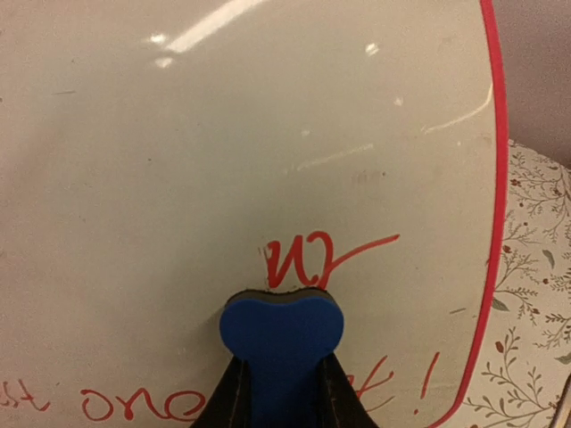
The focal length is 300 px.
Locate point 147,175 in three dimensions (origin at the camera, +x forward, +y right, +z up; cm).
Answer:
(8.6, -4.1, 1.1)

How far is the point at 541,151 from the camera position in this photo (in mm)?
408

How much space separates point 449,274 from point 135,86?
0.129 metres

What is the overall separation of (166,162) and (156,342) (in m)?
0.069

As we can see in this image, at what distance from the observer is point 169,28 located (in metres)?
0.075

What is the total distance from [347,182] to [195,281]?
0.059 m

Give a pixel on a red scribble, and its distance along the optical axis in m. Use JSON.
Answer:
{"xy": [329, 251], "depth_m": 0.098}

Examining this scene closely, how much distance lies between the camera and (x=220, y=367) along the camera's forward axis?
0.108m

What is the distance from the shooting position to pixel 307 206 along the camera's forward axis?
0.307ft

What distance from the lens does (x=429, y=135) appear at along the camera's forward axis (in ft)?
0.297

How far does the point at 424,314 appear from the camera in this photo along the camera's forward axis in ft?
0.362

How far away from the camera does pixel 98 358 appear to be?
0.339ft

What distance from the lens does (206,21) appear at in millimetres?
76

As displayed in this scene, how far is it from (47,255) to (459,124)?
0.156 meters

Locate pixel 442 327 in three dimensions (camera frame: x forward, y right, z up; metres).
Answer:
(0.114, 0.069, -0.051)

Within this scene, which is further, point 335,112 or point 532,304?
point 532,304

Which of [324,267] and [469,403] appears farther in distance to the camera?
[469,403]

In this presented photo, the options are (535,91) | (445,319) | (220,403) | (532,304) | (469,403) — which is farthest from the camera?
(535,91)
